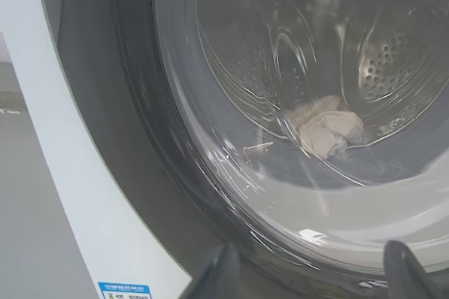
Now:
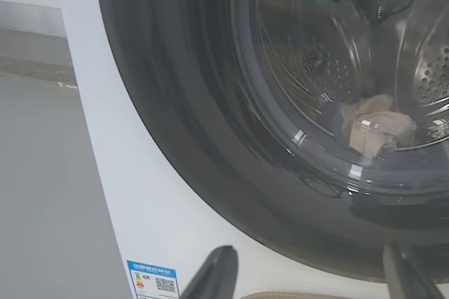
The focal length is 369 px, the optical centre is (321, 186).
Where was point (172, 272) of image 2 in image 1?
[145, 288]
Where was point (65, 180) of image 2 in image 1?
[20, 210]
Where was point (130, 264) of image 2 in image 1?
[101, 285]
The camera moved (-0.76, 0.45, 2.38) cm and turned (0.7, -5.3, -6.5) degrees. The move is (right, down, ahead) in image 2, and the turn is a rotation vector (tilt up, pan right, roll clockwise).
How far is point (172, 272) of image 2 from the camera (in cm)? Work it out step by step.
In image 1: (145, 288)
Lens distortion: small
Corrected for the turn = (145, 288) rotated by (-0.7, 5.3, 6.5) degrees = (175, 271)
Disparity in x = 175 − 172 = 3 px, too small to triangulate
Depth ≈ 47.5 cm
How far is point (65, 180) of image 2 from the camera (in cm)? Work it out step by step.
In image 1: (20, 210)
Lens distortion: too large to triangulate
Depth ≈ 73.6 cm
